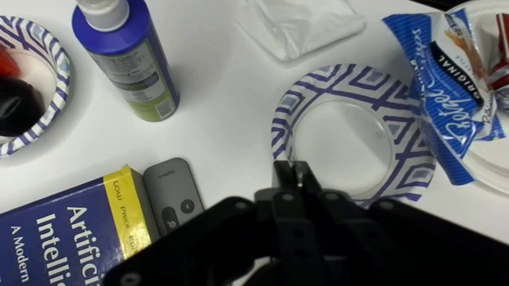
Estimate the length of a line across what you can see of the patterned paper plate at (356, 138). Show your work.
True size ≈ 15.3 cm
Opposite edges: (283, 96), (434, 168)
Size in pixels = √((434 − 283)² + (168 − 96)²) = 167 px
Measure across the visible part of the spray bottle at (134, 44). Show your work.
True size ≈ 4.6 cm
Opposite edges: (93, 59), (157, 36)
Size in pixels = √((157 − 93)² + (59 − 36)²) = 68 px
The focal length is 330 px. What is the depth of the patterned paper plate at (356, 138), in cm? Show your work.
Distance from the camera = focal length × true size / size in pixels = 330 × 15.3 / 167 = 30.2 cm
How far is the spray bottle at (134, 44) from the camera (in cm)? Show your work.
Distance from the camera = focal length × true size / size in pixels = 330 × 4.6 / 68 = 22.3 cm
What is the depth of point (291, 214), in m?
0.12
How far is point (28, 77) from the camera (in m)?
0.35
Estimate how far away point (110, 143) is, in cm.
33.7
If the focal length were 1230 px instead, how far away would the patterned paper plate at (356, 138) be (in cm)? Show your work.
Distance from the camera = focal length × true size / size in pixels = 1230 × 15.3 / 167 = 112.7 cm
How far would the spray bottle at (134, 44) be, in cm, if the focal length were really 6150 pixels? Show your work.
Distance from the camera = focal length × true size / size in pixels = 6150 × 4.6 / 68 = 416.0 cm
